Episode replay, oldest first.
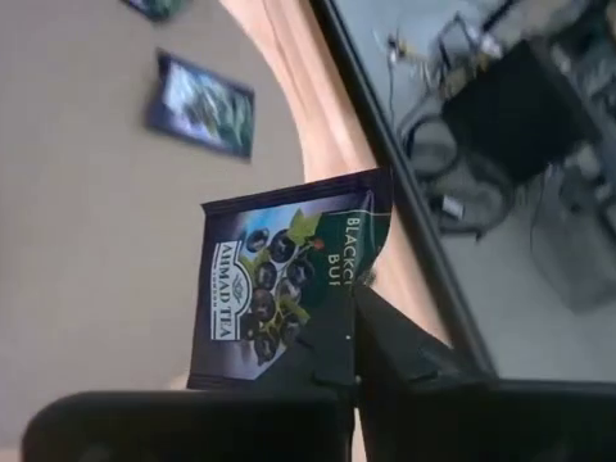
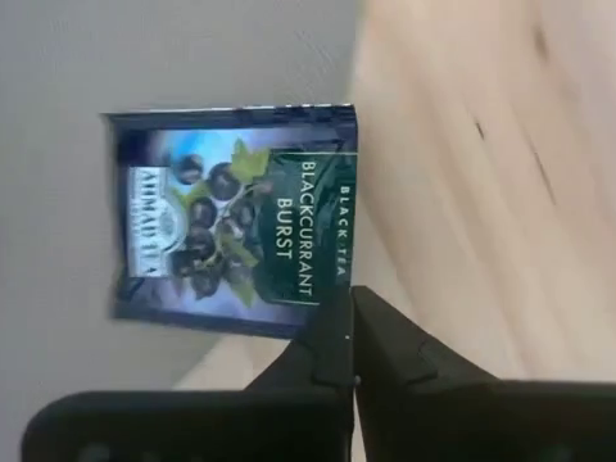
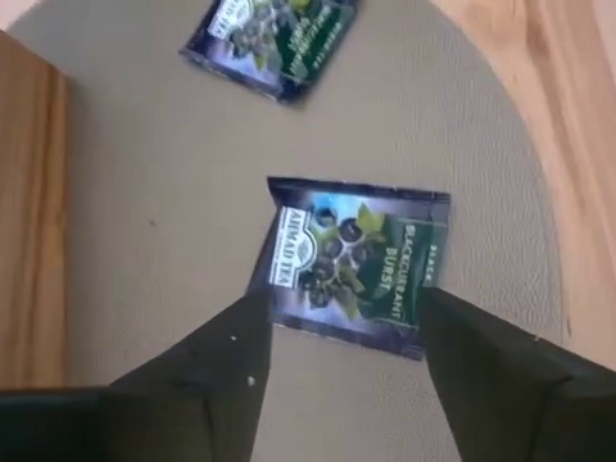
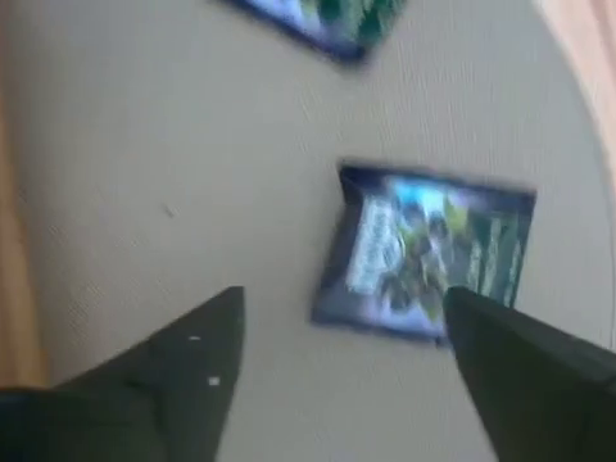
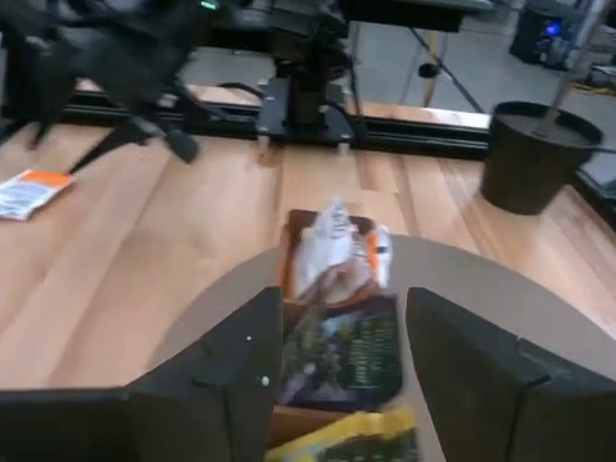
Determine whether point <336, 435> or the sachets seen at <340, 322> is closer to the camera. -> Point <336, 435> is closer to the camera.
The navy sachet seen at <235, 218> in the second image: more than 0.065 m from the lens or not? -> yes
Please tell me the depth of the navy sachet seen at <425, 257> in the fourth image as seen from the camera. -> About 0.159 m from the camera.
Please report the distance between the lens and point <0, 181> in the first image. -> 0.205 m or so.
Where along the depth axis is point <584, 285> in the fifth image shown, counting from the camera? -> Maybe 0.395 m.
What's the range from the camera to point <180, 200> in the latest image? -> Approximately 0.440 m.
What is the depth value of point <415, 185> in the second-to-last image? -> About 0.158 m from the camera.
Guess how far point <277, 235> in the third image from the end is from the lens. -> 0.177 m, roughly.
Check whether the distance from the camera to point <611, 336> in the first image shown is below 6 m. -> yes
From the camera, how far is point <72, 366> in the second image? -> Estimated at 0.144 m.
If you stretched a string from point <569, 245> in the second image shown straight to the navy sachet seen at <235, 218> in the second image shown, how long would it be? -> Roughly 0.106 m in a straight line.
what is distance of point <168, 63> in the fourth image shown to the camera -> 0.162 m from the camera.
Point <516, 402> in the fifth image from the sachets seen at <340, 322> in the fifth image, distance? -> About 0.194 m apart.
